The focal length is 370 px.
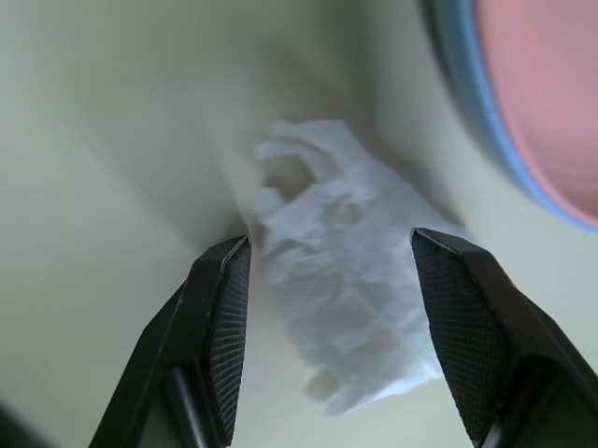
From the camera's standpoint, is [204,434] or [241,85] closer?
[204,434]

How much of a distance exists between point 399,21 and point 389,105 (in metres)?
0.022

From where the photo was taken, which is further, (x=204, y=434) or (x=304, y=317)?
(x=304, y=317)

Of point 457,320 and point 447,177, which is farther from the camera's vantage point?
point 447,177

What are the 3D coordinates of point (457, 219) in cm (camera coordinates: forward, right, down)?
(12.3, 5.4, -0.1)

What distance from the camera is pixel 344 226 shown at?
0.322ft

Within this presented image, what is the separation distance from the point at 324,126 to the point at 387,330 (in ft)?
0.193

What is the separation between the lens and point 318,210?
0.319 feet

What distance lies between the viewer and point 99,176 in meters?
0.088

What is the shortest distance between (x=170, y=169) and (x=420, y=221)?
70 millimetres

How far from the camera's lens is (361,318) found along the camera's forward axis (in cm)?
10.2

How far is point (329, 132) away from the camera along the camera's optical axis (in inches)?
3.91

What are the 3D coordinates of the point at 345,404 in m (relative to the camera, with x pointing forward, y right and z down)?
(0.105, 0.014, 0.052)

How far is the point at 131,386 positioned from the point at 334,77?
0.089m

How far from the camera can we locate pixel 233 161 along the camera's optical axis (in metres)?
0.098

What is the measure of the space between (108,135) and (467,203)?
0.110 m

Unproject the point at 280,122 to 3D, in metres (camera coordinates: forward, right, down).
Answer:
(0.098, -0.004, -0.027)

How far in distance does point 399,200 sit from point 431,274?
0.077 ft

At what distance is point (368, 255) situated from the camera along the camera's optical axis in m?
0.100

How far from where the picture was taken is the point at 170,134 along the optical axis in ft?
0.300

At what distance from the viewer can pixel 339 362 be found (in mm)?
102
